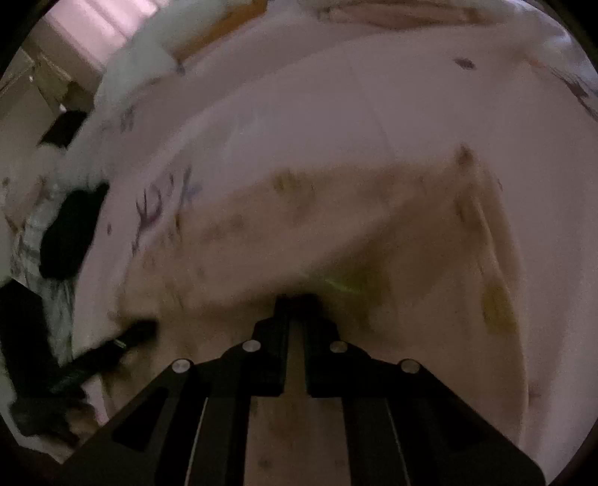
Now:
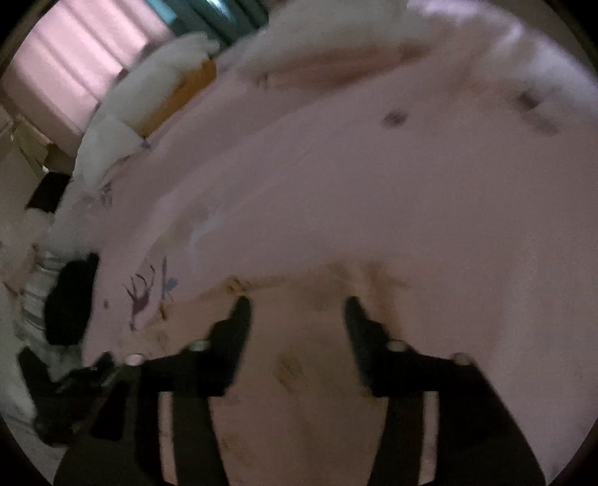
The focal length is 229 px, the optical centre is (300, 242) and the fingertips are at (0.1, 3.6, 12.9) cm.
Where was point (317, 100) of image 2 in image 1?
[384, 32]
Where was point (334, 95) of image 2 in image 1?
[401, 32]
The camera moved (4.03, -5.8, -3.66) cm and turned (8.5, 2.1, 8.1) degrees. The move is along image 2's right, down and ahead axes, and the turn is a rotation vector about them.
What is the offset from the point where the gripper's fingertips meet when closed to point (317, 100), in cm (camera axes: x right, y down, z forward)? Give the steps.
Match in image 1: (384, 32)
Lens distortion: too large to triangulate
Estimated depth ≈ 26.0 cm
Right of the camera ≈ 2.2 cm
Down from the camera ≈ -18.8 cm
Offset = (right, down, depth) - fingertips = (2.2, -18.8, 26.0) - (0.1, 3.6, 12.9) = (2.1, -22.4, 13.1) cm
Between the fingers? no
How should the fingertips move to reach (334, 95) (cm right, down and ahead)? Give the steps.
Match in image 1: (401, 32)
Lens distortion: too large to triangulate
Estimated depth ≈ 25.1 cm
Right of the camera ≈ 4.4 cm
Down from the camera ≈ -19.1 cm
Offset = (right, down, depth) - fingertips = (4.4, -19.1, 25.1) - (0.1, 3.6, 12.9) = (4.3, -22.7, 12.2) cm
Between the fingers? no
